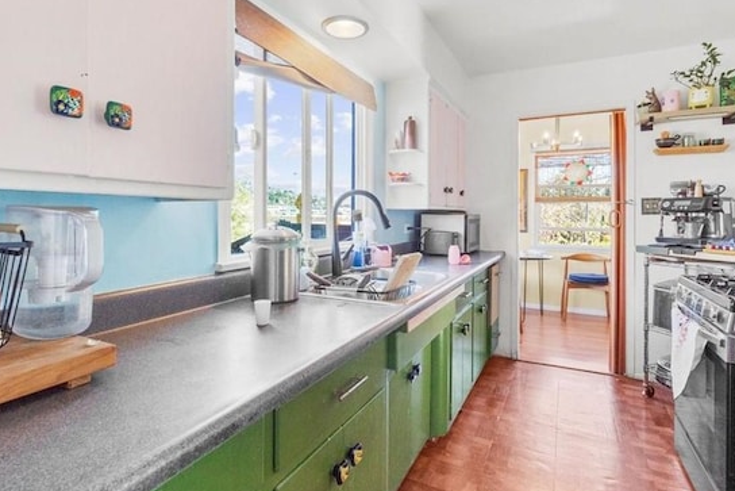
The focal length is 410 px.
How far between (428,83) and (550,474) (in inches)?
91.8

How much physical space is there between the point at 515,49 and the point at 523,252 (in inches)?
103

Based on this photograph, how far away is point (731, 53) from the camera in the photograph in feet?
9.33

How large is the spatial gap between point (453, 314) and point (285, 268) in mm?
1023

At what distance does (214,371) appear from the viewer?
0.85 meters

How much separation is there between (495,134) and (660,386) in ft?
7.61

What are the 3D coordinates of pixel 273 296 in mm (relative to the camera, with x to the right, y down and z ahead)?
(-345, 188, 1498)

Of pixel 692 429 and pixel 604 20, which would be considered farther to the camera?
pixel 604 20

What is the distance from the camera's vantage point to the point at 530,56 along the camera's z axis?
3193mm

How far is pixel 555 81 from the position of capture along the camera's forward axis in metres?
3.37

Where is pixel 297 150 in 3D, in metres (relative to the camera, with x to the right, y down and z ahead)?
(-0.36, -0.49, 2.10)

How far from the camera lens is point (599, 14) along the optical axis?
2.54m

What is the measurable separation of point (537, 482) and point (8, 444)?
78.6 inches

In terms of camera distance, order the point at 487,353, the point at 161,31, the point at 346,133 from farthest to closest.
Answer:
1. the point at 487,353
2. the point at 346,133
3. the point at 161,31

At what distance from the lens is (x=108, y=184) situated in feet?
2.77

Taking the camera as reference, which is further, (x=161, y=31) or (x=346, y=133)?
(x=346, y=133)

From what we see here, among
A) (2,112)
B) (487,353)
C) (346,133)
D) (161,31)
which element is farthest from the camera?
(487,353)

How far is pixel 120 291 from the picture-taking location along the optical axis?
116 cm

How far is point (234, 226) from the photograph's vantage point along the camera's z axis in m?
1.70

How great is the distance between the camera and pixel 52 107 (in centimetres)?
71

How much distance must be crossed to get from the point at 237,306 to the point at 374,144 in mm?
1663

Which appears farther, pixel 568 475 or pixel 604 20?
pixel 604 20

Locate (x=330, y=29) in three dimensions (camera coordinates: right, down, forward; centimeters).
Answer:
(-19, -108, 201)
